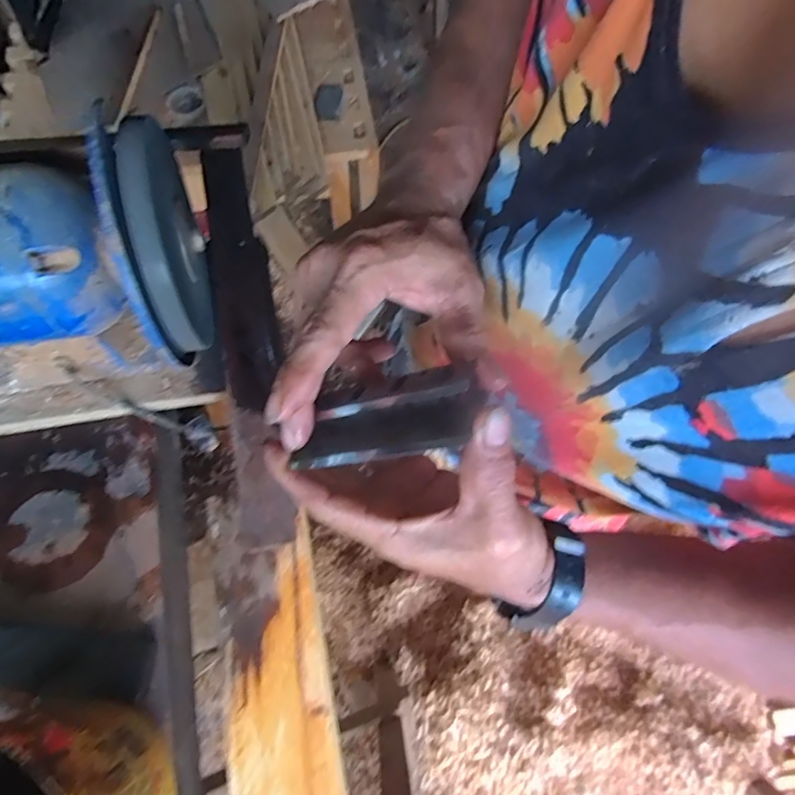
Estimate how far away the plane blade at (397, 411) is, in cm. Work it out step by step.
Edges: (312, 429), (484, 405)
Actual size ≈ 8.9 cm
Apparent size = √((484 − 312)² + (429 − 405)²) = 174 px
Focal length ≈ 490 px
Distance = focal length × actual size / apparent size = 490 × 8.9 / 174 = 25.1 cm
